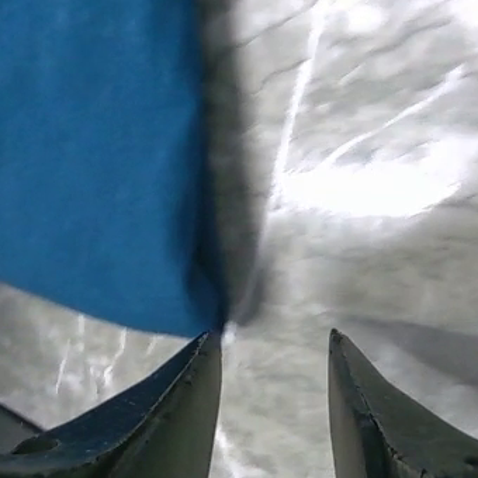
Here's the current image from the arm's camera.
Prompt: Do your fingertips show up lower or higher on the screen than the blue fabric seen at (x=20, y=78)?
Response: Lower.

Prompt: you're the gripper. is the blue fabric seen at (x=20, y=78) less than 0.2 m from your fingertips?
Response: Yes.

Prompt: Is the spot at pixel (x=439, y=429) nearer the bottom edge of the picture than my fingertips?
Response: Yes.

